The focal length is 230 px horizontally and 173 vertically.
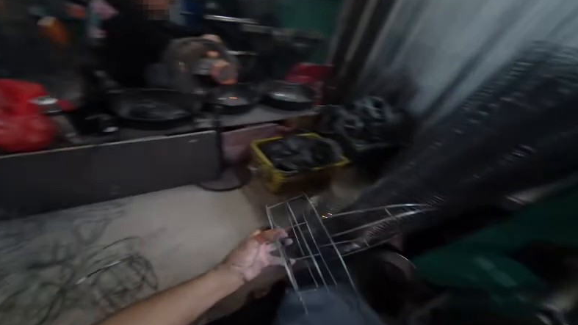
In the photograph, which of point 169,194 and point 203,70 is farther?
point 169,194

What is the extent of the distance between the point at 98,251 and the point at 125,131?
0.687 m

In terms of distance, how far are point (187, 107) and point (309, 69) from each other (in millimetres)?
995

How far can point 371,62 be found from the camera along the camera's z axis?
1.594 meters

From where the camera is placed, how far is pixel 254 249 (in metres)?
0.348

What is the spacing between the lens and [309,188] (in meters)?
1.337

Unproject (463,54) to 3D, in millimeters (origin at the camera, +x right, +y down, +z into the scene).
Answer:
(875, -727, 1275)

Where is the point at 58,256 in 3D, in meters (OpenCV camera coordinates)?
(-0.915, 0.497, 0.839)

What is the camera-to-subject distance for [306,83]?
1.710m

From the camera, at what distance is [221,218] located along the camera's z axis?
1.175m

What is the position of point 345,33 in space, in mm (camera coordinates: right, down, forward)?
(383, -1190, 1678)

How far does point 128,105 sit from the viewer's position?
106.4cm

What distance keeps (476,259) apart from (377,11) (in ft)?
5.931

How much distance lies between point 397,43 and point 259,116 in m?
1.082

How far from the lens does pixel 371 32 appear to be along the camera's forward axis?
1577 mm

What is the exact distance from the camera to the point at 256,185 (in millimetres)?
1327

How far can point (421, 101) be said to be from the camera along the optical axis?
151.3 centimetres

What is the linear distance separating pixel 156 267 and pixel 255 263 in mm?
838

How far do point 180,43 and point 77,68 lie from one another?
1.000 m
